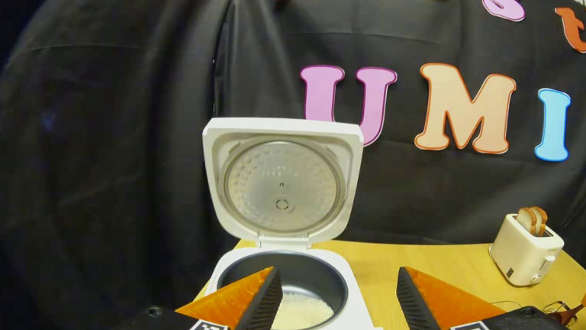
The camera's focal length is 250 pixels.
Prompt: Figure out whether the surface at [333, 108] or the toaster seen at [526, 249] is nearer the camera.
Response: Looks like the toaster seen at [526, 249].

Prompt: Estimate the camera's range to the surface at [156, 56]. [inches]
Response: The camera is 20.4in from the surface at [156, 56].

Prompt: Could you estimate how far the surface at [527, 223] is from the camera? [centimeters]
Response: Around 35.1cm.

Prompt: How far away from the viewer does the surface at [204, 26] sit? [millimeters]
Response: Around 621mm.

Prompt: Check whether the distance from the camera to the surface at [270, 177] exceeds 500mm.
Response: Nope

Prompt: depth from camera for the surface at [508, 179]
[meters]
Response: 0.535m.

